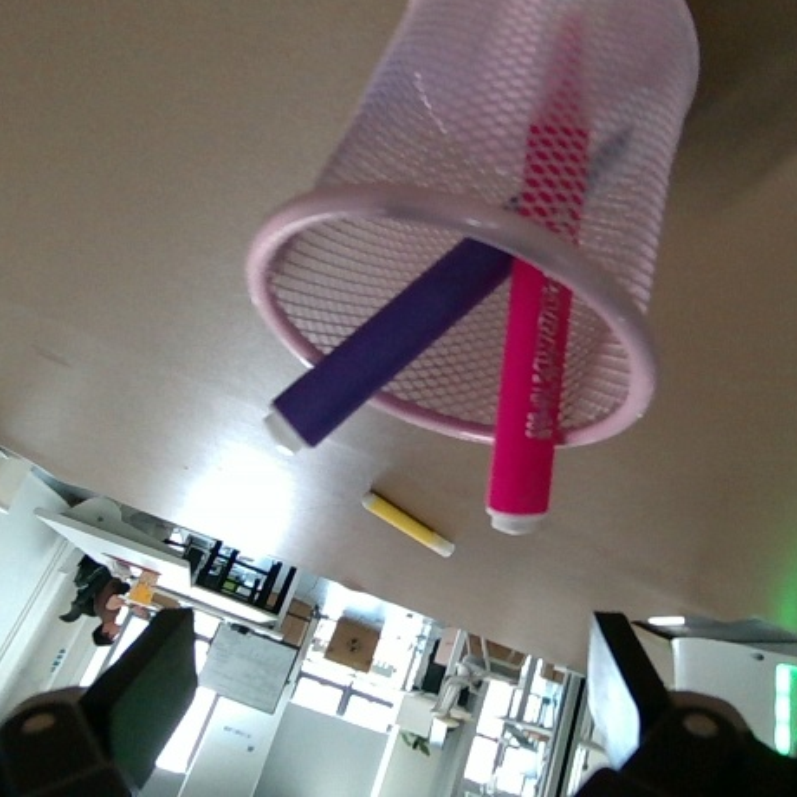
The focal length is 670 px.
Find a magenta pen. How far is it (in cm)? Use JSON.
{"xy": [532, 364], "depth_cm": 14.7}
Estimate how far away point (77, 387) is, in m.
0.643
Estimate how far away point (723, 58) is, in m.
0.171
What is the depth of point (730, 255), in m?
0.231
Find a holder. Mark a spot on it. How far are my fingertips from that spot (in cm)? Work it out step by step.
Where the fingertips would meet: at (401, 628), depth ≈ 16.4 cm
Holder: at (477, 70), depth ≈ 13.4 cm
Forward = object depth − fingertip depth = 13.4 − 16.4 = -3.0 cm
Right of the fingertips ≈ 1.7 cm
Down from the fingertips ≈ -12.3 cm
Straight-line distance = √(forward² + right² + down²) = √((-3.0)² + 1.7² + (-12.3)²) = 12.8 cm
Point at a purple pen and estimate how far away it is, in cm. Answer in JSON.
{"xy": [401, 338], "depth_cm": 15.9}
